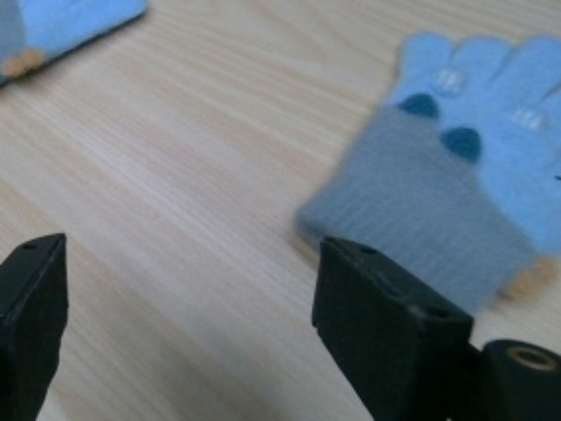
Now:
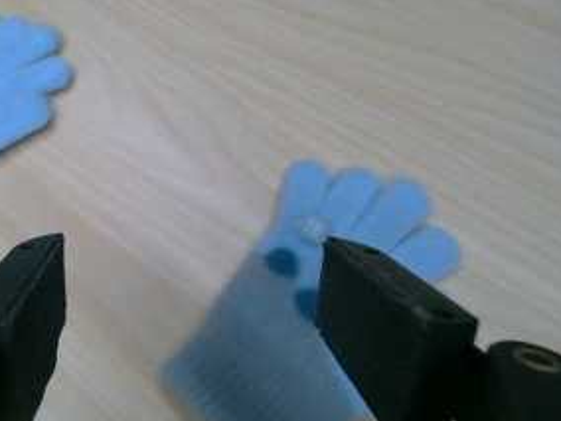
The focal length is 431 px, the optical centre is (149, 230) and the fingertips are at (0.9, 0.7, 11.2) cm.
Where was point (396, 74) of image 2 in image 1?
out of view
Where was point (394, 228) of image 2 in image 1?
[538, 79]
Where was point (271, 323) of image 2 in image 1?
[416, 165]
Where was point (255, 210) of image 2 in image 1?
[371, 79]
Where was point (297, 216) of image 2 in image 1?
[425, 72]
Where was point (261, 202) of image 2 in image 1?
[377, 72]
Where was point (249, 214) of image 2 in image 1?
[366, 83]
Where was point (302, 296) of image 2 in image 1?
[449, 135]
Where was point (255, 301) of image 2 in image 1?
[394, 146]
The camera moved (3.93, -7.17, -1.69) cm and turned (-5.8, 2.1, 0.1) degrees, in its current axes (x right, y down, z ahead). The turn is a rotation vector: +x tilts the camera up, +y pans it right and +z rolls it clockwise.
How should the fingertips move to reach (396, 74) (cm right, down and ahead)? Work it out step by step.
In image 1: out of view, so can't triangulate
Estimated depth ~ 21.3 cm
Right of the camera = (x - centre x) * depth / focal length = (396 - 149) * 21.3 / 431 = 12.2 cm
Down from the camera = (y - centre y) * depth / focal length = (74 - 230) * 21.3 / 431 = -7.7 cm
From the fingertips = (right, down, depth) - fingertips = (12.2, -7.7, 21.3) - (0.9, 0.7, 11.2) = (11.3, -8.4, 10.1) cm
Between the fingers? no
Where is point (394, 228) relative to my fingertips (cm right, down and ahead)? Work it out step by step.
In image 1: (538, 79)
Lens distortion: small
Corrected for the turn = (538, 79) rotated by (5.8, -2.1, -0.1) degrees = (525, 33)
Shift in y = 33 - 228 = -195 px
Pixels from centre = 33 - 230 = -197 px
Depth = (focal length * move down - pixels from centre * move ahead) / shift = (431 * (-7.17) - (-197) * (-1.69)) / (-195) = (-3090.27 - 332.93) / (-195) = -3423.2 / (-195) = 17.6 cm
Right of the camera = (x - centre x) * depth / focal length = (394 - 149) * 17.6 / 431 = 10.0 cm
Down from the camera = (y - centre y) * depth / focal length = (228 - 230) * 17.6 / 431 = -0.1 cm
From the fingertips = (right, down, depth) - fingertips = (10.0, -0.1, 17.6) - (0.9, 0.7, 11.2) = (9.1, -0.8, 6.4) cm
Between the fingers? no
